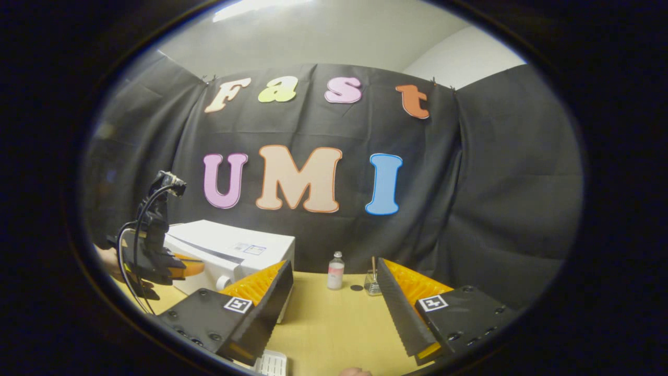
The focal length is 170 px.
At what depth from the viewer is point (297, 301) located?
1.515 ft

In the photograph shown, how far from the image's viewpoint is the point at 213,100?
0.72 metres

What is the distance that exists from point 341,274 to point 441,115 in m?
1.07

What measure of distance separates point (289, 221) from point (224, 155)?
516 millimetres

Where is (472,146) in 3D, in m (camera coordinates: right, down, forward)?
(0.719, -0.268, 0.634)

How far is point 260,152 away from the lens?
2.383 feet

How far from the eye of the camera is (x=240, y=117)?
0.72 metres

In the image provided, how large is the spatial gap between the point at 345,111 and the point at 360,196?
48.3cm

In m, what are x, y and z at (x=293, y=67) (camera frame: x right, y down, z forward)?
(-0.267, -0.893, 0.757)

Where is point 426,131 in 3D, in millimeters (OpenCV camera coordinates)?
(489, -364, 756)

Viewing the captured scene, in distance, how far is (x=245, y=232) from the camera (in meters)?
0.53

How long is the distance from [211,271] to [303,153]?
2.088ft

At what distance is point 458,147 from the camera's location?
730mm

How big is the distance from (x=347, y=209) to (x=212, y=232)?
1.819ft

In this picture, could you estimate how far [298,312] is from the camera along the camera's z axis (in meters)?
0.40

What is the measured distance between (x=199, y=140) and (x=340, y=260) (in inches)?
41.21

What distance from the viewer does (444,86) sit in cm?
74.2

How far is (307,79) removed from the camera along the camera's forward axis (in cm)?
75.1
